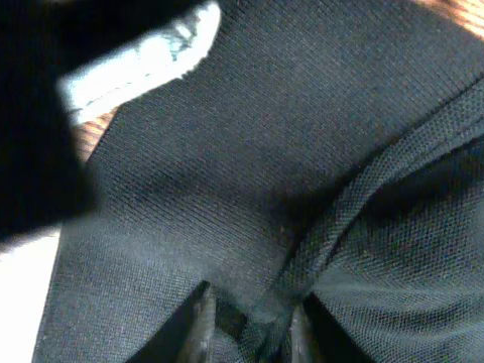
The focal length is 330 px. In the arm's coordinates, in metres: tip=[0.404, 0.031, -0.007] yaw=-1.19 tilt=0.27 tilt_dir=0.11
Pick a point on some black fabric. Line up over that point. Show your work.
Black fabric: at (342, 170)
Spot straight below the gripper: (251, 298)
Offset right in the image ≈ 0.024 m
Offset up in the image ≈ 0.038 m
Image right, in the arm's axes = (cos(yaw), sin(yaw)) = (cos(-1.19), sin(-1.19)) = (0.372, -0.928)
Image up, in the arm's axes = (-sin(yaw), cos(yaw)) = (0.928, 0.372)
Move = offset right × image right + offset up × image up = 0.024 × (0.372, -0.928) + 0.038 × (0.928, 0.372) = (0.044, -0.008) m
Target = tip + move = (0.404, 0.031) + (0.044, -0.008) = (0.448, 0.023) m
Distance to move = √(0.044² + (-0.008)²) = 0.045 m
Lined up already (within 0.02 m)? 0.045 ≥ 0.02, so no
